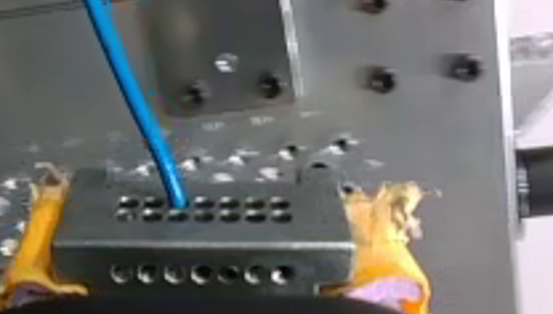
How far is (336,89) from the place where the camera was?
0.33 meters

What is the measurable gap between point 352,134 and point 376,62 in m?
0.03

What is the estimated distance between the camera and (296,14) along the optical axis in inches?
12.72

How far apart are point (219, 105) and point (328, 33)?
0.05 m

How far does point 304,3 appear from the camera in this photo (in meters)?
0.32

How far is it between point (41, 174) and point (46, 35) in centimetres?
6.0

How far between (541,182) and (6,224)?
0.774ft

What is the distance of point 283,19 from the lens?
32.3 cm

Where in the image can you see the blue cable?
(94, 14)

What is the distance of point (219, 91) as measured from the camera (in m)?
0.33

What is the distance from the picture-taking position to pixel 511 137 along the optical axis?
1.096 ft

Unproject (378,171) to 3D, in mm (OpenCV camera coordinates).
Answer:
(43, 6, 344)

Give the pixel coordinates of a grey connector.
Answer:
(198,227)

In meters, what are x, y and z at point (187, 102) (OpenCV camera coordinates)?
(-0.037, -0.023, 0.329)

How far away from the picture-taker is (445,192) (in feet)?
1.13

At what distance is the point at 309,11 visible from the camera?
1.060ft
